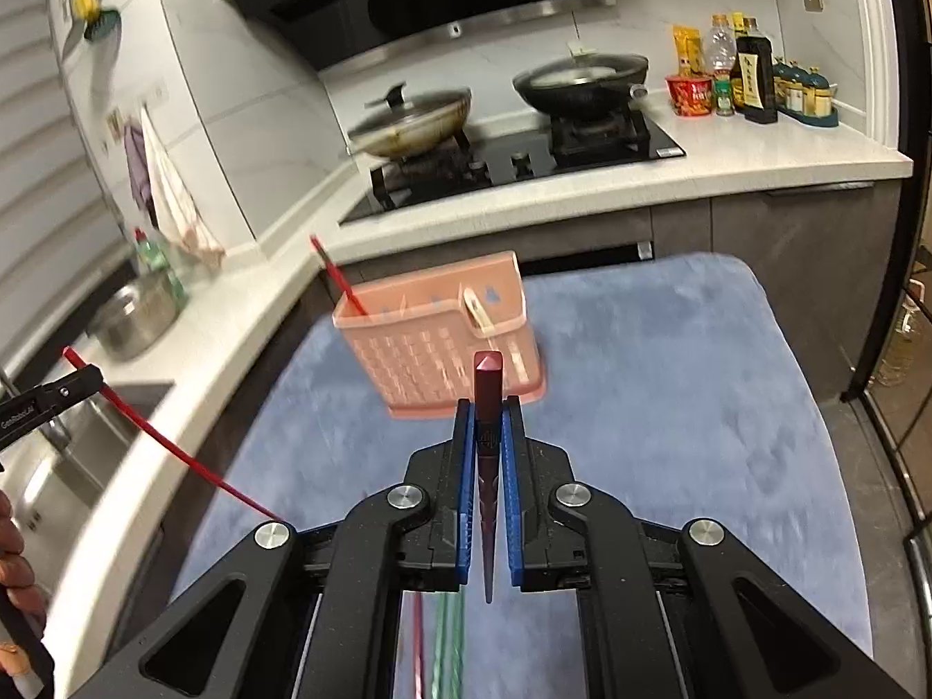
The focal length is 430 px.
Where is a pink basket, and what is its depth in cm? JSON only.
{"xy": [416, 343], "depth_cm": 40.6}
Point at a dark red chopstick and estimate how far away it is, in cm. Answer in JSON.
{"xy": [331, 268], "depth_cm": 43.7}
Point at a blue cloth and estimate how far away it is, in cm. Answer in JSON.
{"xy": [678, 402], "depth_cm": 39.1}
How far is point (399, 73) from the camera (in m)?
1.138
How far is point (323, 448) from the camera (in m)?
0.469
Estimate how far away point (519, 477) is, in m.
0.080
